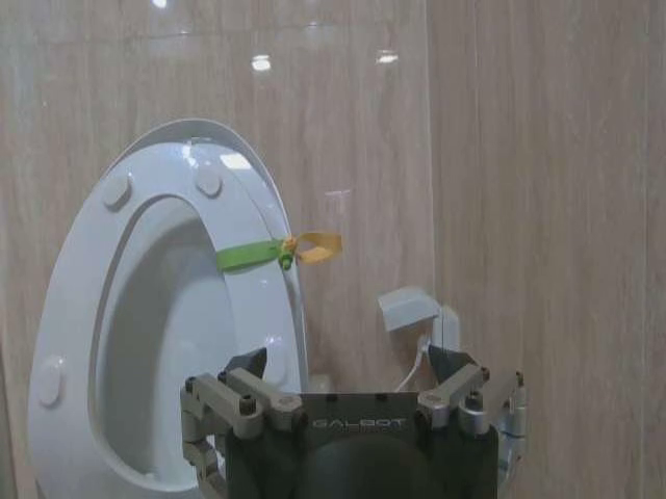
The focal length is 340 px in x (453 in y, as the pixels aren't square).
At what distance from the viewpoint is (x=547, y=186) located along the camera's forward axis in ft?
1.41

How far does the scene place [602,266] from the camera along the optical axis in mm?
346

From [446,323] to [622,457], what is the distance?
0.33 m

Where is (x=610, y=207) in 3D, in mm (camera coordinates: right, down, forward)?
(275, -35, 335)

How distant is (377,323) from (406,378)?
10.9cm

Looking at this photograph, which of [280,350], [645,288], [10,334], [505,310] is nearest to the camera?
[645,288]

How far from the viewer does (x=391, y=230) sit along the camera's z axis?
74.6cm

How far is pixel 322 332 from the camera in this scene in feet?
2.42

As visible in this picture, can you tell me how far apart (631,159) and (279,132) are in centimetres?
60.7

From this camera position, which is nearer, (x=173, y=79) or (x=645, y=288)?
(x=645, y=288)

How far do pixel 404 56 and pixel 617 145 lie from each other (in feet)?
1.69

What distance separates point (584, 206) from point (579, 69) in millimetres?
116

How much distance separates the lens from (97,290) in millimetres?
445

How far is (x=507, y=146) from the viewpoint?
523mm

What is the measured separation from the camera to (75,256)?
0.45 metres

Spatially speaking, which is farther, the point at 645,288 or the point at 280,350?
the point at 280,350

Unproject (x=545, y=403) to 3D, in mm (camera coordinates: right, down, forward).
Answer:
(278, 150, 442)

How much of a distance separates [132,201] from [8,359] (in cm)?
57.0

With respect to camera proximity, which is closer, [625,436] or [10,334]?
[625,436]

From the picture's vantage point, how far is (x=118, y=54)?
74.9cm

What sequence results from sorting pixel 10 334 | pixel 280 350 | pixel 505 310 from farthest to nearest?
pixel 10 334 → pixel 505 310 → pixel 280 350

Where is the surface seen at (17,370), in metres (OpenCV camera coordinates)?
(-0.702, 0.194, 0.732)

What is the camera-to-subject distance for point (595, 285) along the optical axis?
35.6 centimetres
